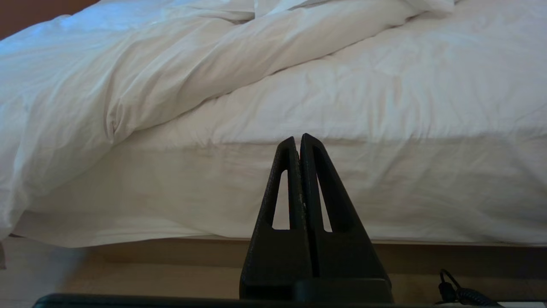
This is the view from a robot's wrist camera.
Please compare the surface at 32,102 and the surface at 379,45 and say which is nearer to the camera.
the surface at 32,102
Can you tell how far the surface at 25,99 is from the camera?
about 37.3 centimetres
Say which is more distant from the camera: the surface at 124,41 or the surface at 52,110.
the surface at 124,41
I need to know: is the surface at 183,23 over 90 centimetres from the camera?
no
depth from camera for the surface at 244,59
about 43.9 centimetres
